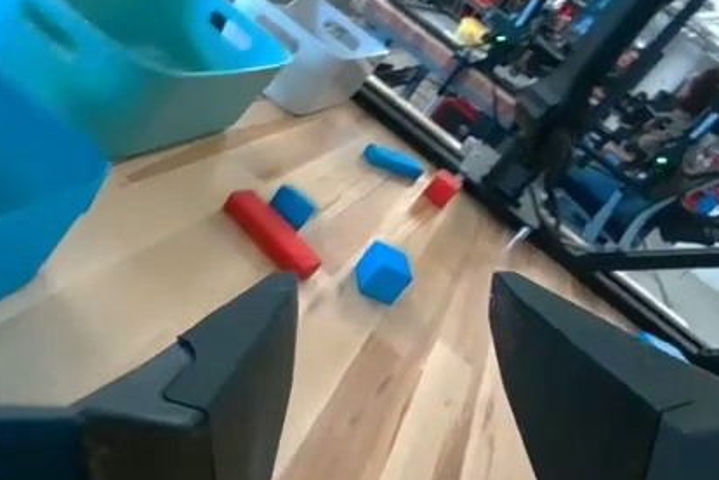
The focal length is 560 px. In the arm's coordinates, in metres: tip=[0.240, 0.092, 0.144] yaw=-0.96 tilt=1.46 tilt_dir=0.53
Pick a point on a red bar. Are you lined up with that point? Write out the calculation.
Red bar: at (271, 228)
Where the gripper would land if lowered straight down: below the image
Offset right in the image: about 0.011 m
Offset up in the image: about 0.237 m
Image right, in the arm's axes = (cos(yaw), sin(yaw)) = (cos(-0.96), sin(-0.96)) = (0.574, -0.819)
Image up, in the arm's axes = (-sin(yaw), cos(yaw)) = (0.819, 0.574)
Move = offset right * image right + offset up * image up = 0.011 * (0.574, -0.819) + 0.237 * (0.819, 0.574) = (0.200, 0.127) m
Target = tip + move = (0.240, 0.092) + (0.200, 0.127) = (0.440, 0.219) m
Distance to move = sqrt(0.200^2 + 0.127^2) = 0.237 m
Lined up (within 0.02 m)? 0.237 >= 0.02, so no
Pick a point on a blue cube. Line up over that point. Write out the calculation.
Blue cube: at (384, 270)
Where the gripper would land if lowered straight down: below the image
Offset right in the image: about 0.096 m
Offset up in the image: about 0.244 m
Image right, in the arm's axes = (cos(yaw), sin(yaw)) = (cos(-0.96), sin(-0.96)) = (0.574, -0.819)
Image up, in the arm's axes = (-sin(yaw), cos(yaw)) = (0.819, 0.574)
Move = offset right * image right + offset up * image up = 0.096 * (0.574, -0.819) + 0.244 * (0.819, 0.574) = (0.255, 0.061) m
Target = tip + move = (0.240, 0.092) + (0.255, 0.061) = (0.495, 0.153) m
Distance to move = sqrt(0.255^2 + 0.061^2) = 0.262 m
Lined up to begin with (within 0.02 m)? 0.262 >= 0.02, so no
